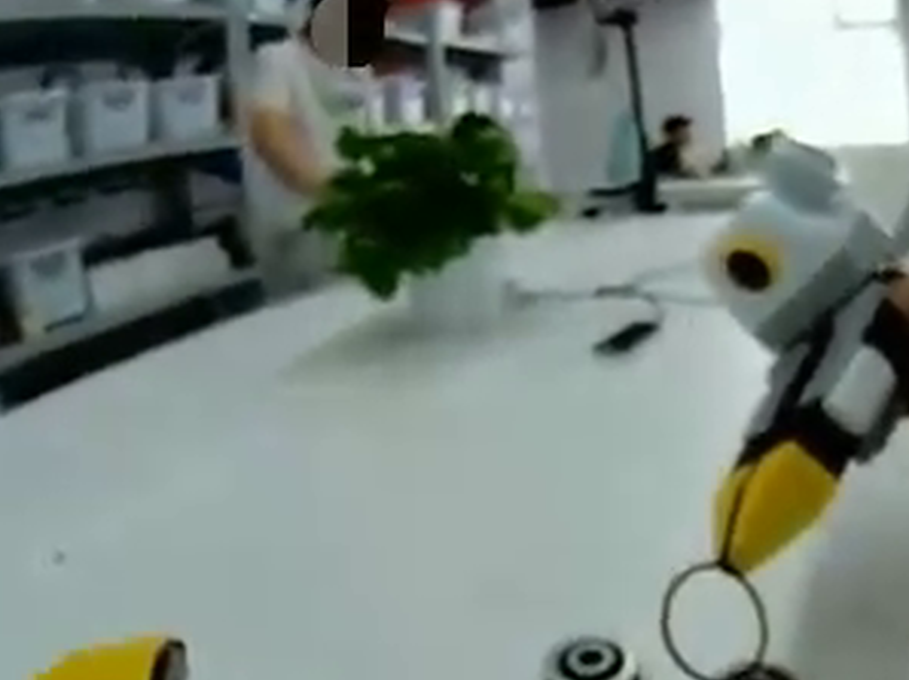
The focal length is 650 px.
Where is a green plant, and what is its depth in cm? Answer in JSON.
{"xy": [410, 202], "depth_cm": 83.1}
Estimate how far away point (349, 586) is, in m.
0.363
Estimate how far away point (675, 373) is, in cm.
65.8
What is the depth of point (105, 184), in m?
2.233
